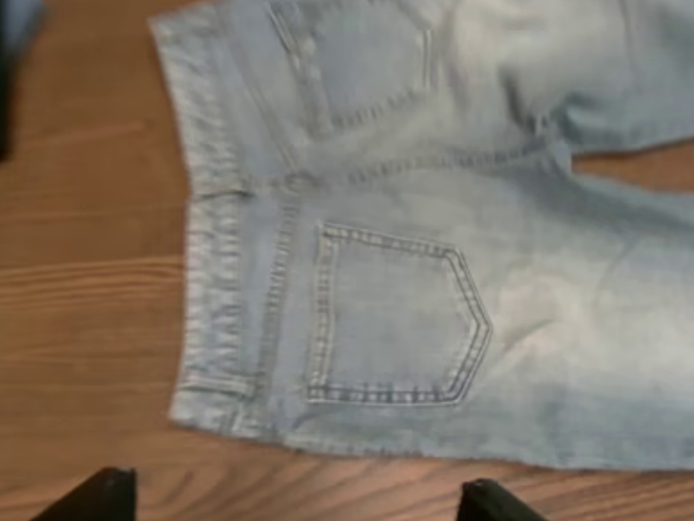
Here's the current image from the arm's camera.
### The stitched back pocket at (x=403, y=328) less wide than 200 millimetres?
Yes.

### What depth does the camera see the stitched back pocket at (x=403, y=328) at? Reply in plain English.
I'd estimate 429 millimetres.

